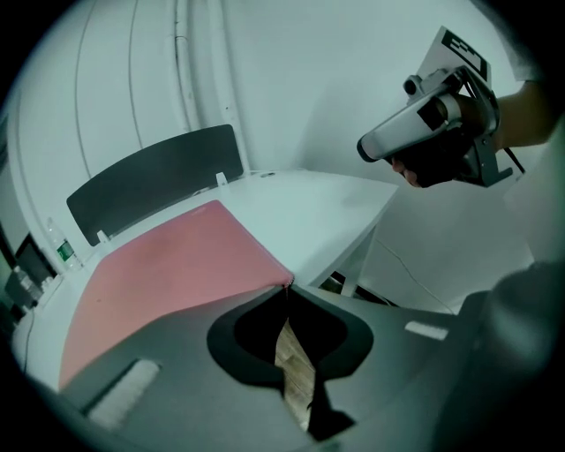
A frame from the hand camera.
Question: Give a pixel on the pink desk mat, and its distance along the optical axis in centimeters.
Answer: column 168, row 274, 15 centimetres

